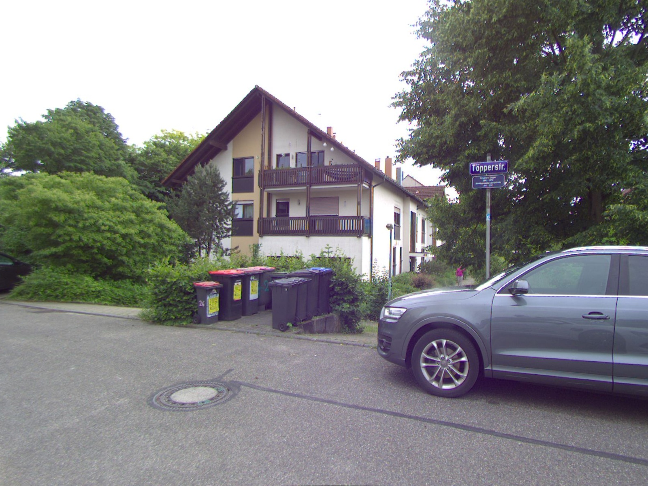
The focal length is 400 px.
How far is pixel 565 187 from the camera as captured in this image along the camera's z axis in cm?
717

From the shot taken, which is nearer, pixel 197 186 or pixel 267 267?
pixel 267 267

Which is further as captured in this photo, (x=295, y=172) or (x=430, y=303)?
(x=295, y=172)

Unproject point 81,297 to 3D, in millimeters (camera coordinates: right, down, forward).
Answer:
(-7806, 1674, 13112)

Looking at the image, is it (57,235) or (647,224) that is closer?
(647,224)

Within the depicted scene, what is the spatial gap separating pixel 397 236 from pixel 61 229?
71.2 ft

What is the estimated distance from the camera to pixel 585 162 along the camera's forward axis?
6353 millimetres

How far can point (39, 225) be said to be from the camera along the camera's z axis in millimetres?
12719

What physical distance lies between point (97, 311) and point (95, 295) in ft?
14.2

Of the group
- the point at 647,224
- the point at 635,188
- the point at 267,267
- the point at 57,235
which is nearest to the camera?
the point at 647,224

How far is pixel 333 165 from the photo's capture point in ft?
73.2

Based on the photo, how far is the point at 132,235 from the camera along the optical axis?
1440cm

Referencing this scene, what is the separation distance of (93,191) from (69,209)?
2383 millimetres

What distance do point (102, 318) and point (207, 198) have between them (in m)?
12.2

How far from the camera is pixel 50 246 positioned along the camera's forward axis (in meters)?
12.7

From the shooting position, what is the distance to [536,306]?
3.79 meters

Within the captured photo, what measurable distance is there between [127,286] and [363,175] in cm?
1281

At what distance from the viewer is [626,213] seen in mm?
5704

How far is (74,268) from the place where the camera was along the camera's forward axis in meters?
14.0

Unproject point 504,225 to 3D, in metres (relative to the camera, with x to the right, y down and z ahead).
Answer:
(4.22, -0.40, 9.20)

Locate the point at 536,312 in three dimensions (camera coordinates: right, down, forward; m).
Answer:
(2.04, 0.64, 3.76)

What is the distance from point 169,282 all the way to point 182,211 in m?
11.0

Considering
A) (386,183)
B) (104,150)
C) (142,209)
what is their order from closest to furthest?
(142,209) → (386,183) → (104,150)
